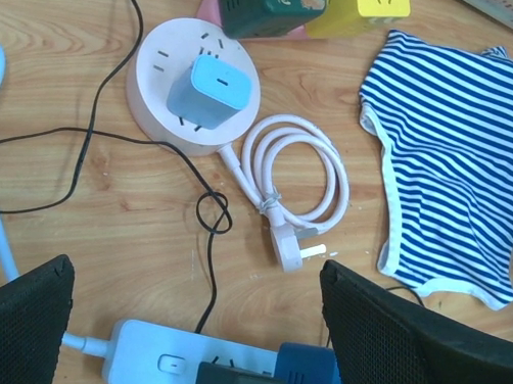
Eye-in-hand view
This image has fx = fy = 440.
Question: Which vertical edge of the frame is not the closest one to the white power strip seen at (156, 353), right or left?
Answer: Right

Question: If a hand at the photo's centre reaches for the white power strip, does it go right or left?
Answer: Left

